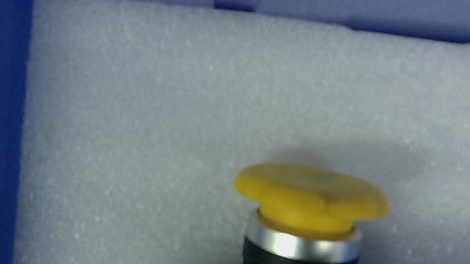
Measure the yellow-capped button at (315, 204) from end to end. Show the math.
True size ~ 3.7 cm
Edges: (235, 186), (378, 218)
Apparent size = sqrt((378 - 235)**2 + (218 - 186)**2) = 147 px
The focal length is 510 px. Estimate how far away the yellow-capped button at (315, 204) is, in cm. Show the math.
Distance = focal length * true size / apparent size = 510 * 3.7 / 147 = 12.8 cm
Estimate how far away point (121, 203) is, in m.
0.153
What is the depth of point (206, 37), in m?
0.143
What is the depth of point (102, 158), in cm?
15.2
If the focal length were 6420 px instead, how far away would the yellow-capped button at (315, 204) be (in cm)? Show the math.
Distance = focal length * true size / apparent size = 6420 * 3.7 / 147 = 161.6 cm
